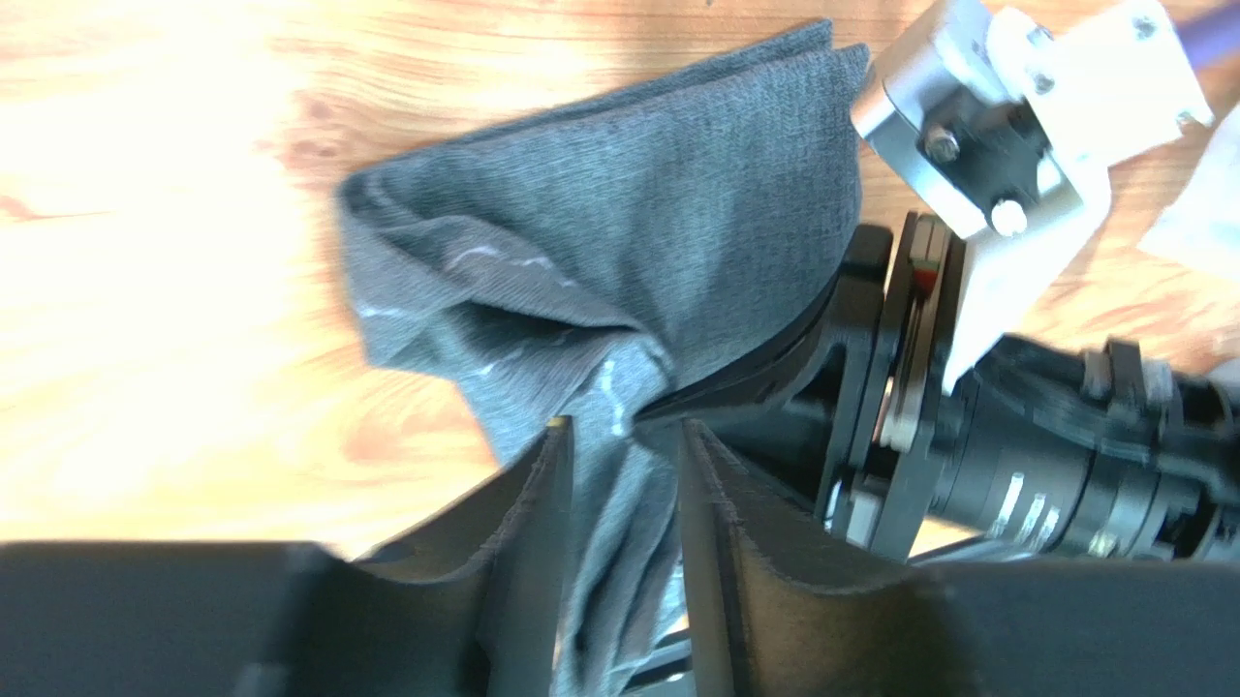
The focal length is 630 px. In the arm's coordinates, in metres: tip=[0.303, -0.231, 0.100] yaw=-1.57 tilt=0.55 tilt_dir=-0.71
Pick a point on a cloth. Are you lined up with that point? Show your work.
Cloth: at (587, 248)
Going straight down, the gripper lands at: (547, 318)
Gap right in the image ~ 0.021 m
Gap up in the image ~ 0.016 m
Image right, in the arm's axes = (cos(yaw), sin(yaw)) = (cos(-1.57), sin(-1.57)) = (0.001, -1.000)
Image up, in the arm's axes = (-sin(yaw), cos(yaw)) = (1.000, 0.001)
Move = gap right * image right + gap up * image up = 0.021 * (0.001, -1.000) + 0.016 * (1.000, 0.001) = (0.016, -0.021) m
Goal = tip + move = (0.303, -0.231) + (0.016, -0.021) = (0.319, -0.252) m
Length of the move = sqrt(0.016**2 + (-0.021)**2) = 0.026 m
Lined up (within 0.02 m)? 0.026 >= 0.02, so no
